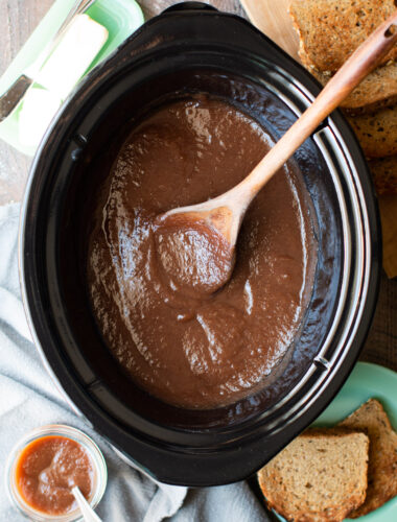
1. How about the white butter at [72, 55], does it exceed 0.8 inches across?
yes
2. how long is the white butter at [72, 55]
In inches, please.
3 inches
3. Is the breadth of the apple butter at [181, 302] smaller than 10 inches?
yes
